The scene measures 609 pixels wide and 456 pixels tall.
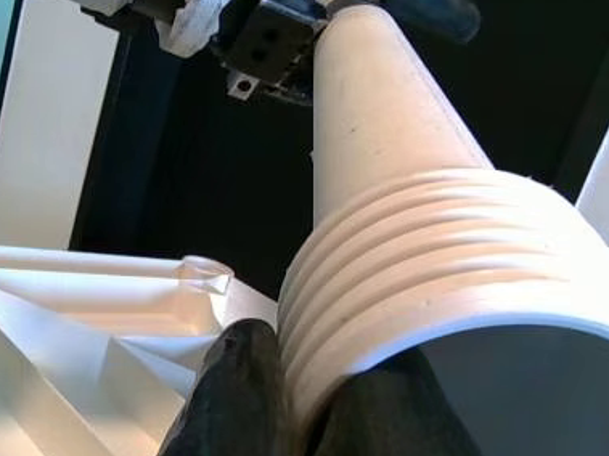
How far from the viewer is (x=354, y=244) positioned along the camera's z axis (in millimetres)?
82

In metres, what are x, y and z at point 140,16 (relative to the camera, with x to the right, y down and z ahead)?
(-0.063, -0.081, 0.248)

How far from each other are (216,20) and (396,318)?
0.20 metres

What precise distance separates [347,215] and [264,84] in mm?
202

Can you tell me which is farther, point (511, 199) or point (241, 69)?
point (241, 69)

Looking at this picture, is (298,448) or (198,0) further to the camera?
(198,0)

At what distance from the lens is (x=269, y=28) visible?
0.26 meters

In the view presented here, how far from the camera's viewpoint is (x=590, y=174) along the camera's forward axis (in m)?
0.84

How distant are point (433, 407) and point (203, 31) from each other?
210 mm

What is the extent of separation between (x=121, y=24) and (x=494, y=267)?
218 millimetres

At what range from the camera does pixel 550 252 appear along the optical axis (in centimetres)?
7.5

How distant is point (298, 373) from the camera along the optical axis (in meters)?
0.07

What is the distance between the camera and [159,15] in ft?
0.80

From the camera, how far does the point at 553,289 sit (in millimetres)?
69

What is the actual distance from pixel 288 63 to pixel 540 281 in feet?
0.71

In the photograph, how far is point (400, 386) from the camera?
66 mm

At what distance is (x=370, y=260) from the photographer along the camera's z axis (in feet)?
0.26

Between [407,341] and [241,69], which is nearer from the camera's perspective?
[407,341]

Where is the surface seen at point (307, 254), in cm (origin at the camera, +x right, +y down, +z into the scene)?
(0.0, 0.4, 9.1)

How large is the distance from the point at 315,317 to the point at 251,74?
0.690ft

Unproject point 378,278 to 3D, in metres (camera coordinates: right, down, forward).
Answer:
(0.008, 0.006, 0.074)
